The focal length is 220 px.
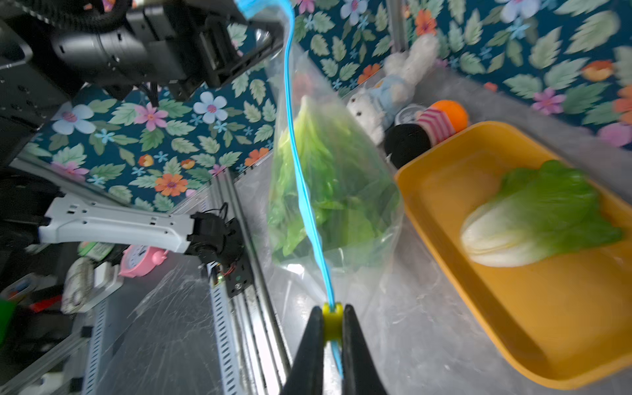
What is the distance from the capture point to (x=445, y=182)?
47.7cm

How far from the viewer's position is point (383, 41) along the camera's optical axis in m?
0.742

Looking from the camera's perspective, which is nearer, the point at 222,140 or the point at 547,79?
the point at 547,79

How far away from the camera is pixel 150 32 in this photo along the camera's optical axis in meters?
0.173

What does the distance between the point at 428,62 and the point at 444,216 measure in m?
0.341

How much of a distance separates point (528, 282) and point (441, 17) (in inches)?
23.77

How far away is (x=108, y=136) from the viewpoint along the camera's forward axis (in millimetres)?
570

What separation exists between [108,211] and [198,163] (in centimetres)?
35.4

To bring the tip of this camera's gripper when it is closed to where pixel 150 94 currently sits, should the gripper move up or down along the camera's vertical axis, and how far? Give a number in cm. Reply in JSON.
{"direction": "up", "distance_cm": 14.4}

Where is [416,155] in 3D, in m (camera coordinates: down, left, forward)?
(-0.069, -0.184, 0.451)

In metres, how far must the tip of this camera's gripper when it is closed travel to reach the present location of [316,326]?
0.016

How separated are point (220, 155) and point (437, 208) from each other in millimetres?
663

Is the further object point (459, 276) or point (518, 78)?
point (518, 78)

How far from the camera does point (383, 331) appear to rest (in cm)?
39.1

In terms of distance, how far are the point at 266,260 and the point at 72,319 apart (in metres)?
0.690

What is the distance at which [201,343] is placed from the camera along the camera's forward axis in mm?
499

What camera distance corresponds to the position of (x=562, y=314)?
319mm

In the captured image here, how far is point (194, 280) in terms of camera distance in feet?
1.952

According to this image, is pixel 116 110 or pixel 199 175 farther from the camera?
pixel 199 175

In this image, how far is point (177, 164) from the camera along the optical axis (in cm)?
69.2

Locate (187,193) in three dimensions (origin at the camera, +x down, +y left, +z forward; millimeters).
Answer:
(4, 482, 767)

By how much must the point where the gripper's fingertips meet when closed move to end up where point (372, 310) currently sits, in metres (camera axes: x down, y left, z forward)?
(0.155, -0.086, 0.317)

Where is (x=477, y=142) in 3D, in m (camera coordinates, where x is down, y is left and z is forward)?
(-0.095, -0.311, 0.455)

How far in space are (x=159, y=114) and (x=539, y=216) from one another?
829 mm

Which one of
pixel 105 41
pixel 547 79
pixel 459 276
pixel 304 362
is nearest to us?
pixel 304 362

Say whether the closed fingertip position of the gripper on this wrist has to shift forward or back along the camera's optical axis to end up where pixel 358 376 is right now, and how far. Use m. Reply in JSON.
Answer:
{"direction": "back", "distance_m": 0.038}

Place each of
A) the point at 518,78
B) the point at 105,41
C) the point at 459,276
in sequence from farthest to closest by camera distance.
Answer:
the point at 518,78
the point at 459,276
the point at 105,41
